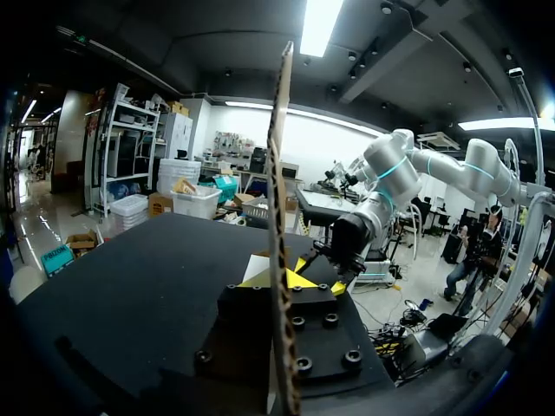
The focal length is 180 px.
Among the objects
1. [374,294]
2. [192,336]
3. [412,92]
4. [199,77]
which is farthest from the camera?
[199,77]

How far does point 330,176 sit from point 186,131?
11.963 feet

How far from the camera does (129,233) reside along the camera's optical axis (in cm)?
43.5

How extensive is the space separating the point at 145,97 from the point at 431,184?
8.522 metres

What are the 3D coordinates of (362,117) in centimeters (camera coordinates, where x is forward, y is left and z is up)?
(419.8, -224.2, 233.4)

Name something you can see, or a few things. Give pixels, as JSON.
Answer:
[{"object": "raised lid", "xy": [277, 165]}]

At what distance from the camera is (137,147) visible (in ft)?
8.917

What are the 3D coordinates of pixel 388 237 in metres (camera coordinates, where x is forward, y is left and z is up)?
(1.925, -1.343, -0.419)

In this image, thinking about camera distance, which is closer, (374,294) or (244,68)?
(374,294)

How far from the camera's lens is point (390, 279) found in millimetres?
1642

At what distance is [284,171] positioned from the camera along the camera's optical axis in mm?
4687

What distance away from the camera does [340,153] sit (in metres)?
4.898

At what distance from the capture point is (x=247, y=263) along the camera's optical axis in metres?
0.457

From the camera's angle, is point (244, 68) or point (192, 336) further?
point (244, 68)

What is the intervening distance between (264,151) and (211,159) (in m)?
1.498

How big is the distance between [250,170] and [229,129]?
4.884ft

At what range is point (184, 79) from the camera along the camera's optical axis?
3299 millimetres

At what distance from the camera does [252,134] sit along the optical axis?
487.0cm
